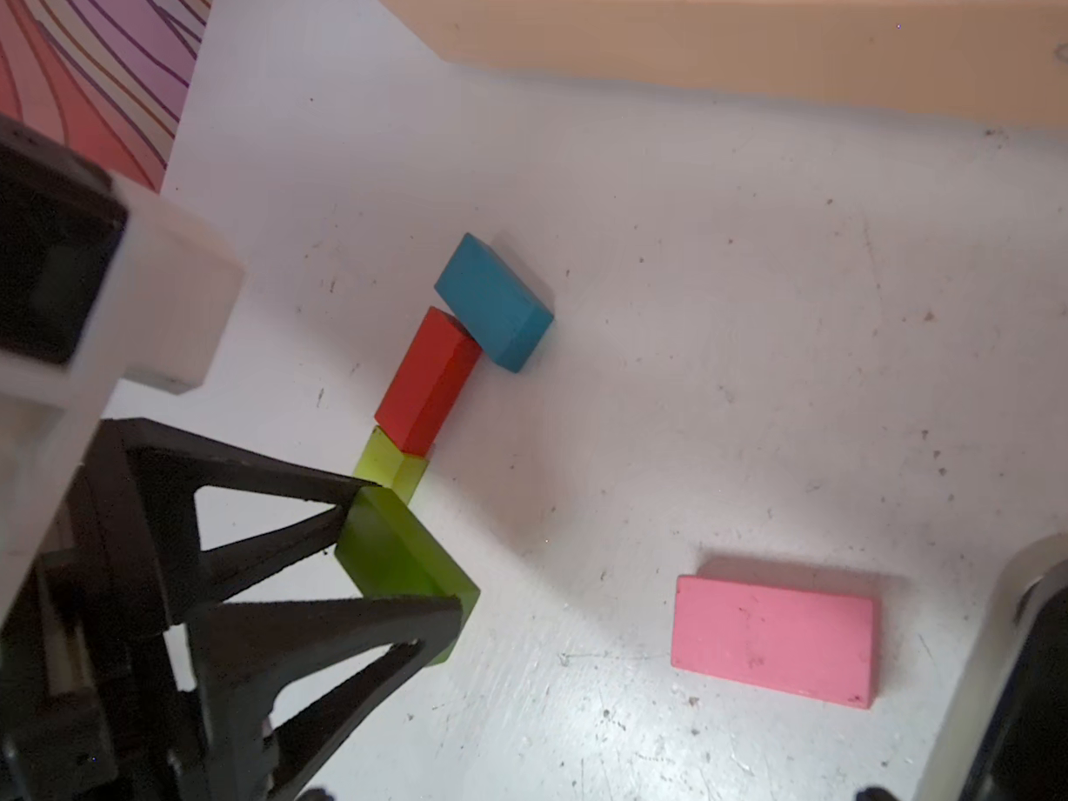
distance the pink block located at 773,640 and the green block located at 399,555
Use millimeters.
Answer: 126 mm
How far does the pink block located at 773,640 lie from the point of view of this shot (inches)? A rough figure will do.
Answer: 7 in
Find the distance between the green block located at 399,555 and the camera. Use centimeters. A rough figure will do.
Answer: 20 cm
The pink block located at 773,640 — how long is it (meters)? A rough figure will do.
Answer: 0.06 m
